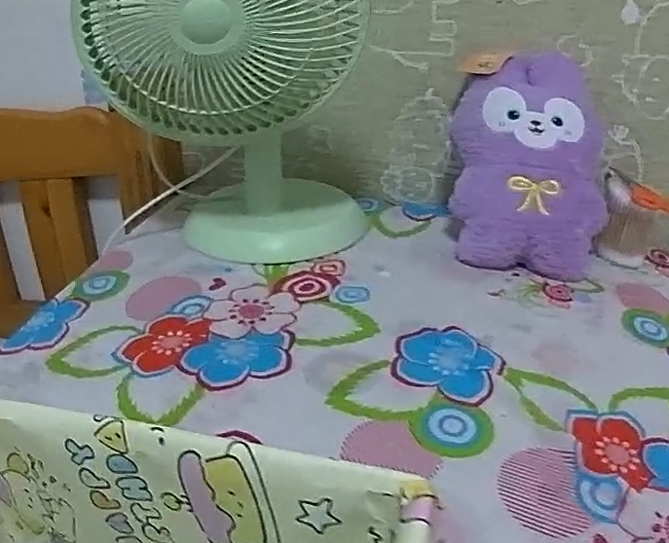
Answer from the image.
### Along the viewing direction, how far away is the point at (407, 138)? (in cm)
62.8 centimetres, roughly.

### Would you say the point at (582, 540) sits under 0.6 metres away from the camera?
yes

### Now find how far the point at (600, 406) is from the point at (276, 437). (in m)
Estimated: 0.205 metres.

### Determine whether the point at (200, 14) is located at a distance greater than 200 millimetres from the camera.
yes

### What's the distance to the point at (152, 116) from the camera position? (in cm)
43.8 centimetres from the camera.

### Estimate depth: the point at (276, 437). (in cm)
About 31.9 centimetres from the camera.

